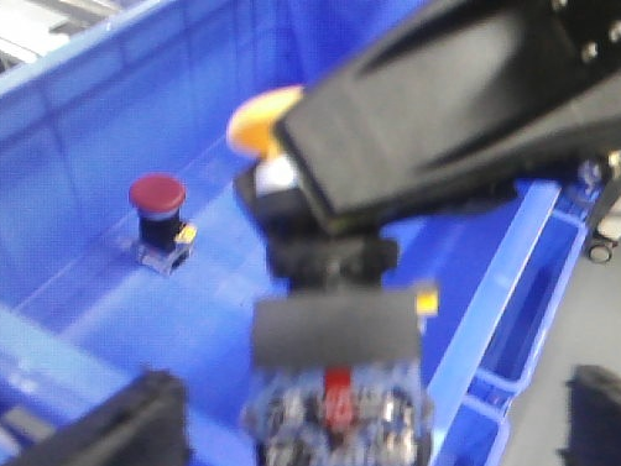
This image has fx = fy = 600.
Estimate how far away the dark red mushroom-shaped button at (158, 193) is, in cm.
41.1
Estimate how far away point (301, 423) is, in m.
0.130
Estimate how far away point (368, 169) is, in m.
0.108
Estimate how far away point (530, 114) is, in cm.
11.6
